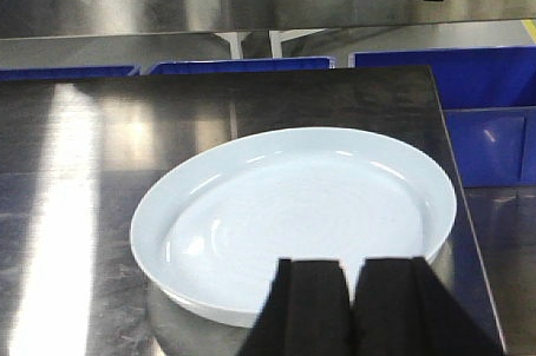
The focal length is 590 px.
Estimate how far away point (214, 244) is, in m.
0.350
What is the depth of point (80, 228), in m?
0.379
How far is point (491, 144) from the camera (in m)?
1.030
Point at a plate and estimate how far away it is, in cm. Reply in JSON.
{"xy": [345, 195], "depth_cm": 38.6}
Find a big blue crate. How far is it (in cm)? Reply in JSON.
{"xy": [497, 132], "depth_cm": 101.9}
